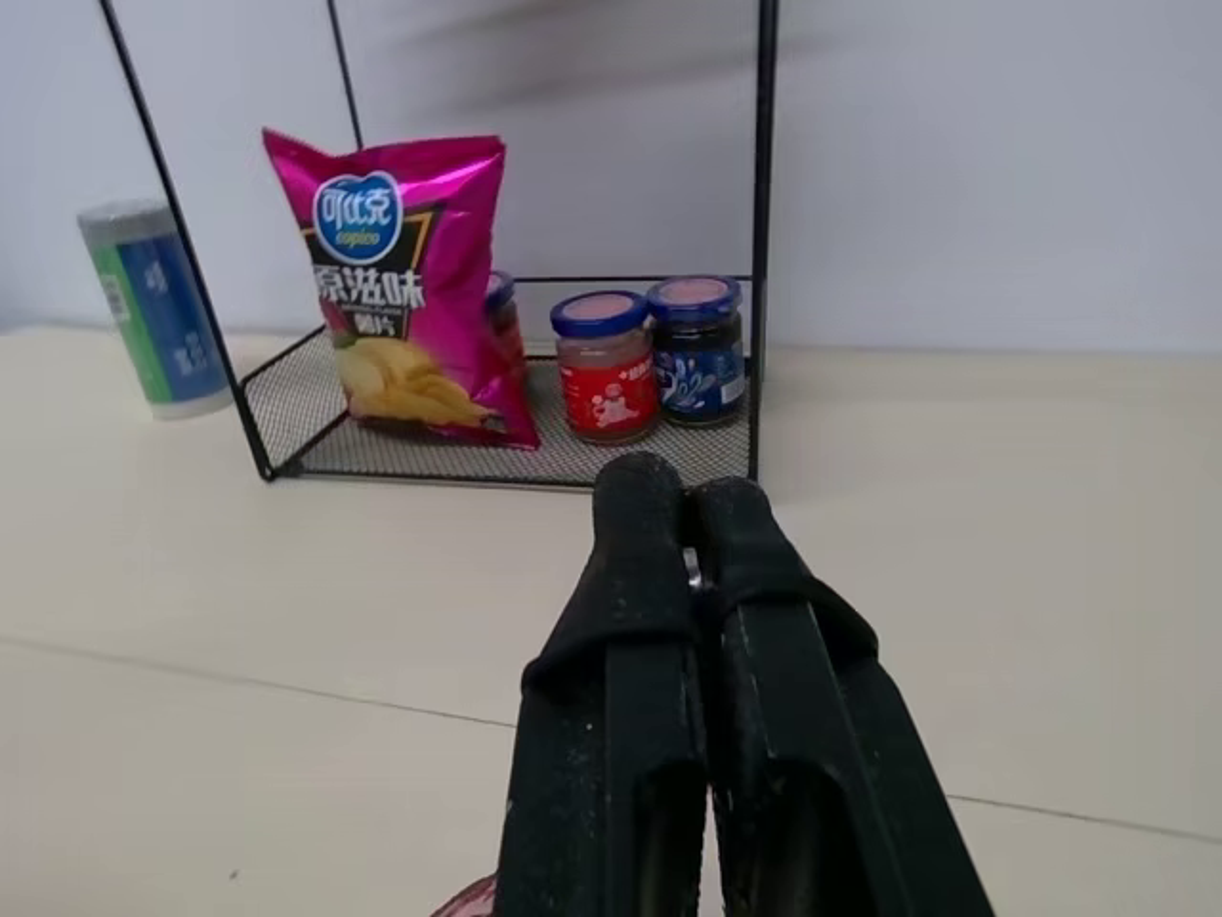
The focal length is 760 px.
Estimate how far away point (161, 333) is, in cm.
52.1
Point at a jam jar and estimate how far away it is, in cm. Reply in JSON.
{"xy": [604, 352], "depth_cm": 43.1}
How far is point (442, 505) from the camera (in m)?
0.420
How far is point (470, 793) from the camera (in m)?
0.259
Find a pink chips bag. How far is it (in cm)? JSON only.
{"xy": [392, 218], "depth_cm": 38.9}
